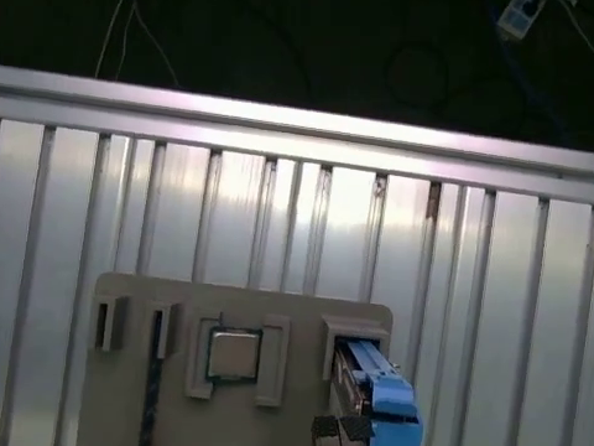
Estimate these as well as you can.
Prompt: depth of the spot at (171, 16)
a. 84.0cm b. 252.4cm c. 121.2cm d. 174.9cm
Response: c

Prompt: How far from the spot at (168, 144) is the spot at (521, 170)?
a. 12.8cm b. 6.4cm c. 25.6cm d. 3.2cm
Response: c

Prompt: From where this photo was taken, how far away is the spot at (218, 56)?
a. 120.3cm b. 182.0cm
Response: a

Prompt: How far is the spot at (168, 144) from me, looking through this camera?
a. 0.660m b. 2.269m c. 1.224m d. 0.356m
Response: d

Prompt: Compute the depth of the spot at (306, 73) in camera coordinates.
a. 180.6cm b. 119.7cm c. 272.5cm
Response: b

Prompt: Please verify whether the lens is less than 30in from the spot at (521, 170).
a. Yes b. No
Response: a

